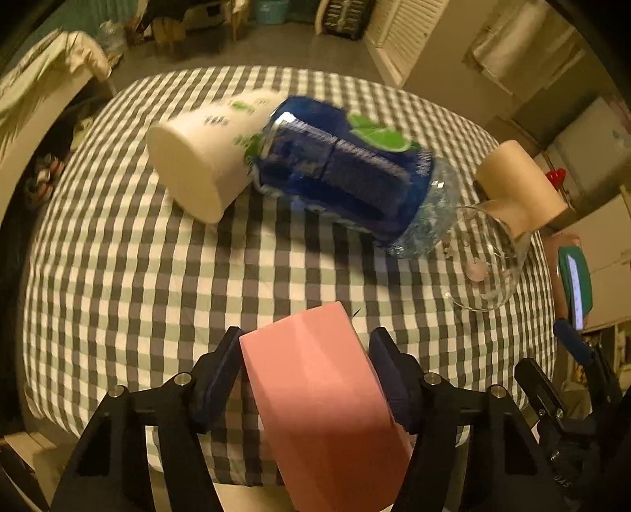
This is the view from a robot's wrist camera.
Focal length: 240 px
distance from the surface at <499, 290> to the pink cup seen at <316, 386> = 196 millimeters
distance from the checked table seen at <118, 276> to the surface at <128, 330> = 37 millimeters
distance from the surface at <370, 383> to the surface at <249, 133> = 132 millimeters
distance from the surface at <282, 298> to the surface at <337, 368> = 59 millimeters
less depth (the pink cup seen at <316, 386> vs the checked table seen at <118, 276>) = the pink cup
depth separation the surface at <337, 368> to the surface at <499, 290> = 80 millimeters
